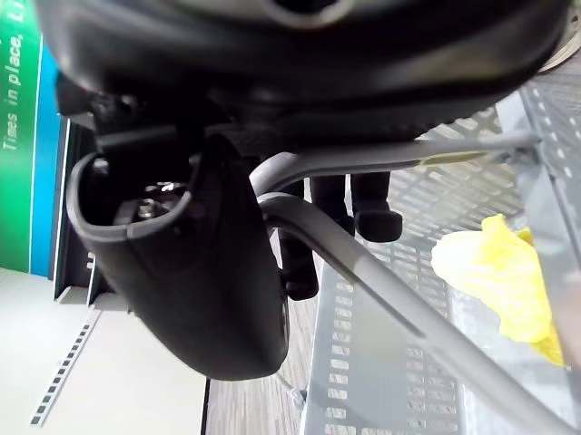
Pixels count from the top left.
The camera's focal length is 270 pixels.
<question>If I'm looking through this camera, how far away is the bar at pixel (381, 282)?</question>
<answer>I'd estimate 3.5 in.</answer>
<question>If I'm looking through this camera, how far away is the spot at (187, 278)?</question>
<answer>I'd estimate 2.2 in.</answer>
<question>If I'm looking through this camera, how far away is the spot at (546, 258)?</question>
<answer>I'd estimate 5.9 in.</answer>
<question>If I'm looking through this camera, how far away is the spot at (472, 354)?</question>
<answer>I'd estimate 3.5 in.</answer>
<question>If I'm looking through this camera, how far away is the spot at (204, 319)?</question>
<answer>I'd estimate 2.5 in.</answer>
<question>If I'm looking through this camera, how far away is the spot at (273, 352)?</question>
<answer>I'd estimate 3.3 in.</answer>
